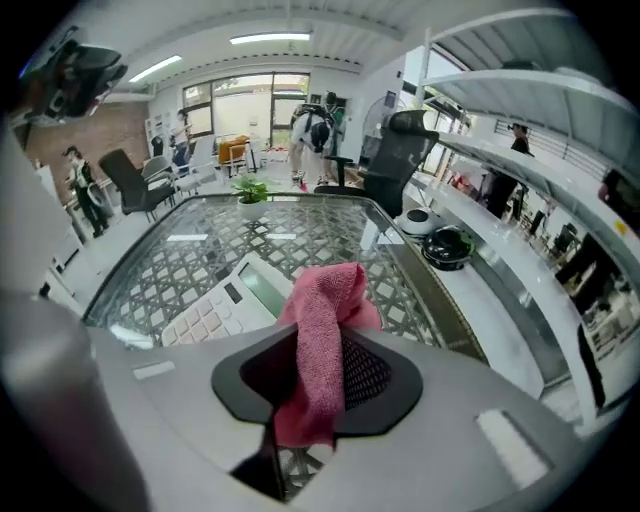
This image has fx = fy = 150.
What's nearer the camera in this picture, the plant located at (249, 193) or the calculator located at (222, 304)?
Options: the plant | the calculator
the calculator
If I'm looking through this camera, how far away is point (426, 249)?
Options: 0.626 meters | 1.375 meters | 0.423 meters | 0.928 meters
0.928 meters
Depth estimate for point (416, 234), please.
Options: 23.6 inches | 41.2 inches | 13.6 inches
41.2 inches
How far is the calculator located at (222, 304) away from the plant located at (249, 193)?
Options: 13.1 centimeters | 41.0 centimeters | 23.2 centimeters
23.2 centimeters
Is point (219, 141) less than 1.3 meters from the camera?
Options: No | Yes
No
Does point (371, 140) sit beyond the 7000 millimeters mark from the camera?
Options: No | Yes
No
